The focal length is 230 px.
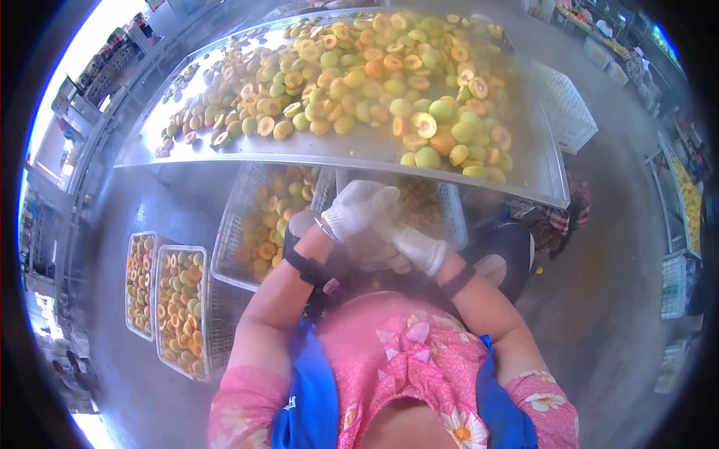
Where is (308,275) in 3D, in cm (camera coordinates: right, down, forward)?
(-9.6, 7.2, 34.8)

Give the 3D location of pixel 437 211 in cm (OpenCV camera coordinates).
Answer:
(24.6, -6.8, 80.9)

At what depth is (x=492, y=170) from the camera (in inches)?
18.47

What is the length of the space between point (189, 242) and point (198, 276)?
566mm

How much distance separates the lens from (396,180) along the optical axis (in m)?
0.88

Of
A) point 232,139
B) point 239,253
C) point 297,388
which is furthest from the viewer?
point 239,253

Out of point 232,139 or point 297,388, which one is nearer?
point 297,388

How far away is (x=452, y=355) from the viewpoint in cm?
23.6

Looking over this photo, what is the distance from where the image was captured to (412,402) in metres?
0.18

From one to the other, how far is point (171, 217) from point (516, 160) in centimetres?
175.3

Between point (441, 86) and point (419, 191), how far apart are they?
15.62 inches

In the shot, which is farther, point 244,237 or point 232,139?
point 244,237

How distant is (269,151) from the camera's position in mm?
579

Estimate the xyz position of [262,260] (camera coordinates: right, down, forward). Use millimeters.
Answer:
(-368, 106, 731)

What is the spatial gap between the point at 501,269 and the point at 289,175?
0.79 meters

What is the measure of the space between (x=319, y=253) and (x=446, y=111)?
45.8cm

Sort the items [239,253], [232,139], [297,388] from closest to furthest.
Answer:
[297,388]
[232,139]
[239,253]

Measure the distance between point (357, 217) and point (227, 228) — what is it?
1.950 feet

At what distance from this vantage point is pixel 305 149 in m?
0.57

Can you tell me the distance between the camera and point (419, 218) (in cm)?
76.0

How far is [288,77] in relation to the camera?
1.934ft

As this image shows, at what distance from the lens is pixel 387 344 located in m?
0.26
